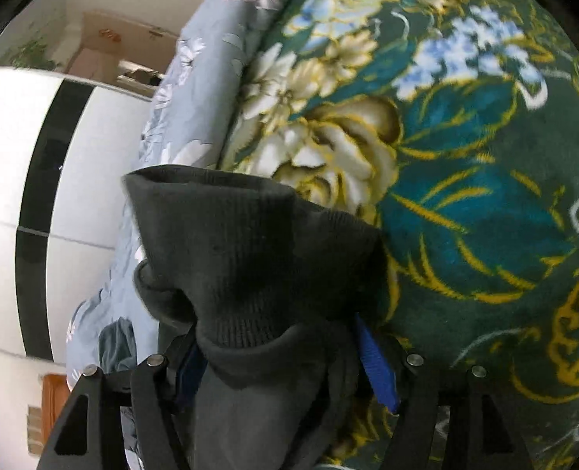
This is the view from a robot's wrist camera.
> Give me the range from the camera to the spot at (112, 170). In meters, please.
1.152 meters.
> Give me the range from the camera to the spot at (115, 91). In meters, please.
1.011 meters.
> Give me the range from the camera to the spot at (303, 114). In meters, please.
0.186 meters.
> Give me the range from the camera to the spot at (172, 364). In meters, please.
0.068 meters.
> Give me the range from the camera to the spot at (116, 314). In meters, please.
0.634 meters.
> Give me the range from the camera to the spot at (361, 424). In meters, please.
0.094 meters.
